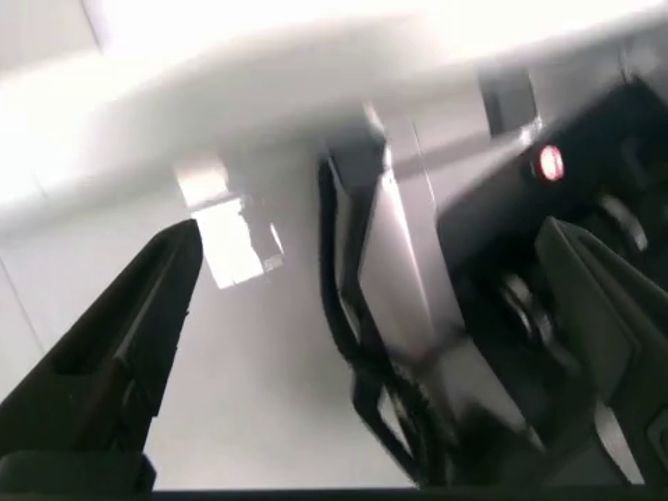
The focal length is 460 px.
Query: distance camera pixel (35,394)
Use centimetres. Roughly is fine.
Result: 7 cm
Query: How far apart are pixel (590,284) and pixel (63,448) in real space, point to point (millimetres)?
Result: 103 mm
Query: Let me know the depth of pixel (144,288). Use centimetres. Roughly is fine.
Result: 10 cm
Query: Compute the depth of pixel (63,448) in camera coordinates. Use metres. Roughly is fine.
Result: 0.07 m
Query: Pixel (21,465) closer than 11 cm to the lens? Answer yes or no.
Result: yes
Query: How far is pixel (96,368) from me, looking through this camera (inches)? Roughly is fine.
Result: 3 in
